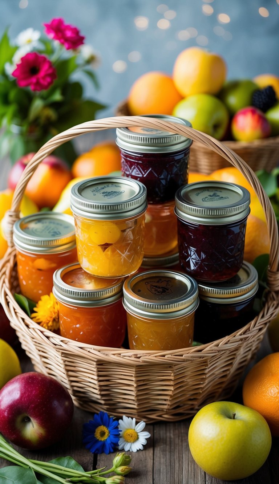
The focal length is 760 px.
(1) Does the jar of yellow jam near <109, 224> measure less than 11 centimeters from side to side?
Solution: Yes
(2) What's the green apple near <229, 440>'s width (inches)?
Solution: 2.9 inches
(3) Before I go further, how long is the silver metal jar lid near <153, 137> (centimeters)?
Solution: 7.2 centimeters
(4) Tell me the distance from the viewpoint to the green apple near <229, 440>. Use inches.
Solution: 26.0 inches
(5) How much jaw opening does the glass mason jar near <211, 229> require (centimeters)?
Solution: 6.4 centimeters
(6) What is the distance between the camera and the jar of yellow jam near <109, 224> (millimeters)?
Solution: 703 millimeters
